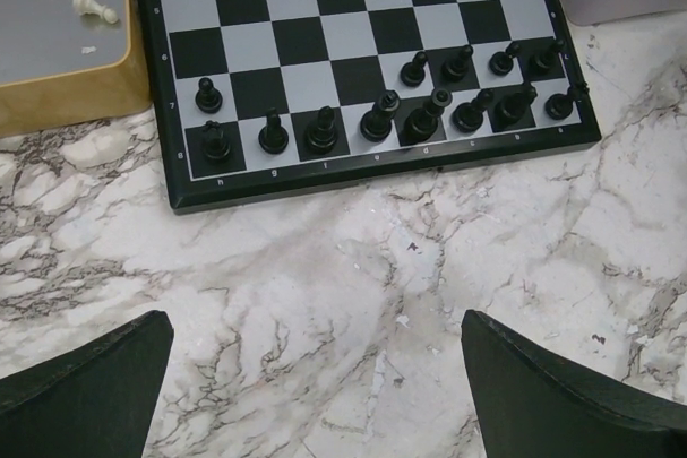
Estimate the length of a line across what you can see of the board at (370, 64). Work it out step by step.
Actual size ≈ 27.9 cm
Edge pixels: (154, 98), (568, 33)
Size in pixels = √((568 - 154)² + (98 - 33)²) = 419 px
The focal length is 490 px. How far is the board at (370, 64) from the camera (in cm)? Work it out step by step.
Depth = focal length · actual size / size in pixels = 490 · 27.9 / 419 = 32.6 cm
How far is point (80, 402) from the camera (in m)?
0.096
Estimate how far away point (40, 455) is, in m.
0.083
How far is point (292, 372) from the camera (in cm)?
28.9
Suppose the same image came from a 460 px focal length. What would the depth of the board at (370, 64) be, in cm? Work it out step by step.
Depth = focal length · actual size / size in pixels = 460 · 27.9 / 419 = 30.6 cm
